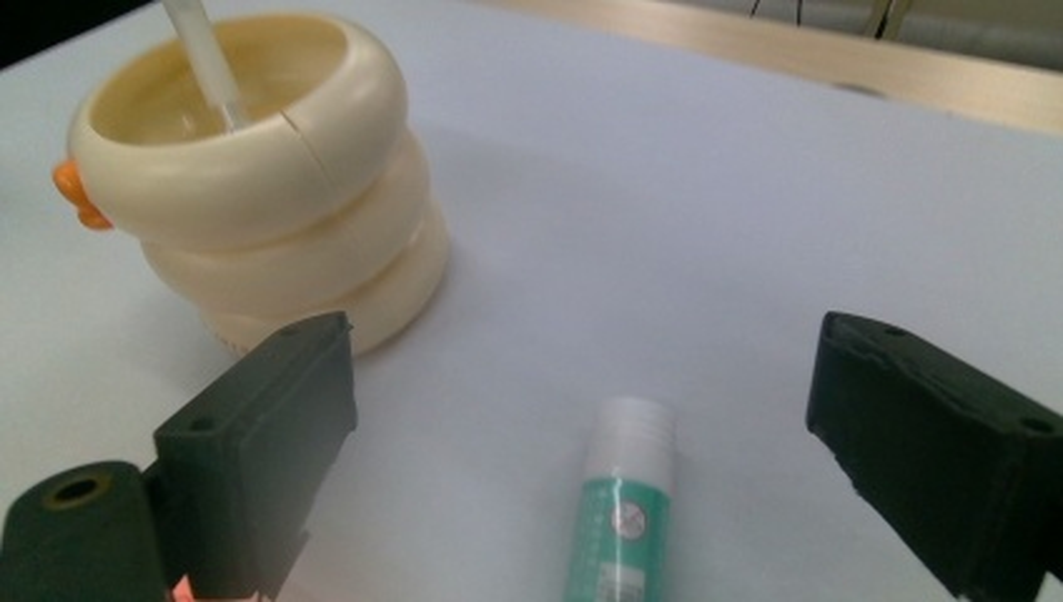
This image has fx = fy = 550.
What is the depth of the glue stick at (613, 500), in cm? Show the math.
True size ≈ 2.3 cm
Opposite edges: (583, 497), (668, 507)
Size in pixels = sqrt((668 - 583)^2 + (507 - 497)^2) = 86 px
Distance from the camera = focal length * true size / size in pixels = 550 * 2.3 / 86 = 14.7 cm
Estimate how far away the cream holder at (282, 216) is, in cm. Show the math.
True size ≈ 9.0 cm
Opposite edges: (133, 232), (420, 149)
Size in pixels = sqrt((420 - 133)^2 + (232 - 149)^2) = 299 px
Distance from the camera = focal length * true size / size in pixels = 550 * 9.0 / 299 = 16.6 cm
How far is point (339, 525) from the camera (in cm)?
17.3
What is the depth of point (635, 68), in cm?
32.7
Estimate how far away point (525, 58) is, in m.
0.347
